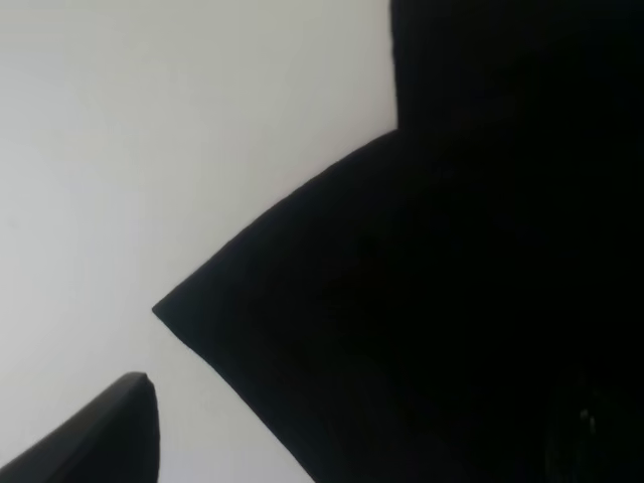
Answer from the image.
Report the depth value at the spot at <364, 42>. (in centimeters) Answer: 16.5 cm
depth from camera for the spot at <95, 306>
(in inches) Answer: 7.5 in
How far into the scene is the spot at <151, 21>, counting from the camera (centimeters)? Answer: 16.7 cm
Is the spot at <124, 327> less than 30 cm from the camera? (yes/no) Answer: yes
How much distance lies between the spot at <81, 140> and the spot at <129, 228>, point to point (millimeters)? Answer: 29 mm
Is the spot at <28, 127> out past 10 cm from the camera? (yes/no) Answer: yes
